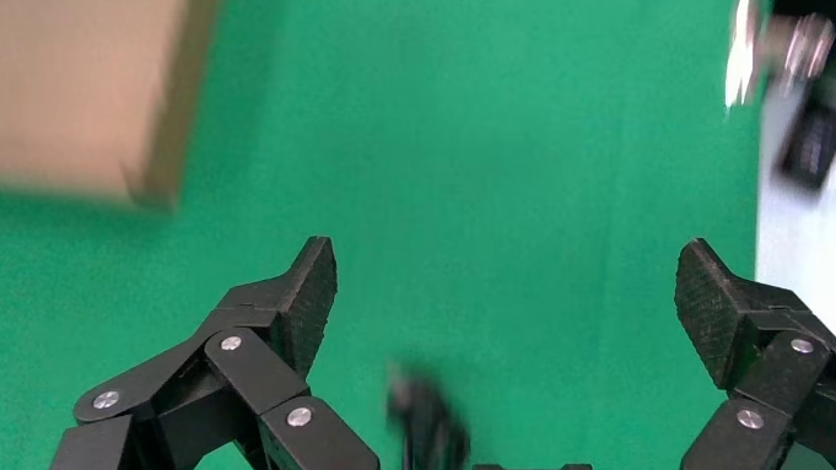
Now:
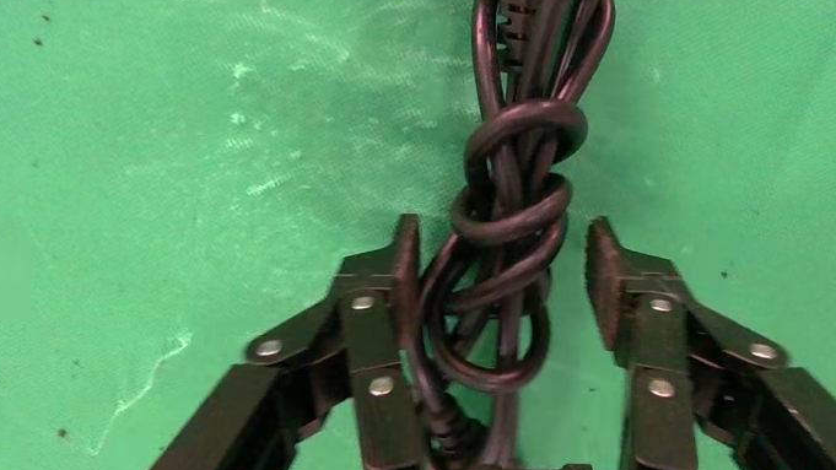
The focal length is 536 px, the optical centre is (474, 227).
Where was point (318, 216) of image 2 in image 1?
out of view
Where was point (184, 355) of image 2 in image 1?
out of view
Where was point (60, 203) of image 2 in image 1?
out of view
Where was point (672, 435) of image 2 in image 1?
on the gripper
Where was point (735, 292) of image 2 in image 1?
out of view
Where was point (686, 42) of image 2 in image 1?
[522, 431]
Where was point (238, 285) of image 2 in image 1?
out of view
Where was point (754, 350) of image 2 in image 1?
on the gripper
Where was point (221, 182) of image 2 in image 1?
out of view
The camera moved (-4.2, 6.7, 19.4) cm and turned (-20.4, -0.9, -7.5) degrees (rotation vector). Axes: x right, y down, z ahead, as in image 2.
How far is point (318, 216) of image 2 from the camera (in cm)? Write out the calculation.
In image 1: out of view, so can't triangulate
Estimated depth ≈ 17.8 cm
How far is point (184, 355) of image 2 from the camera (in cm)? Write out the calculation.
In image 1: out of view, so can't triangulate
Estimated depth ≈ 18.7 cm
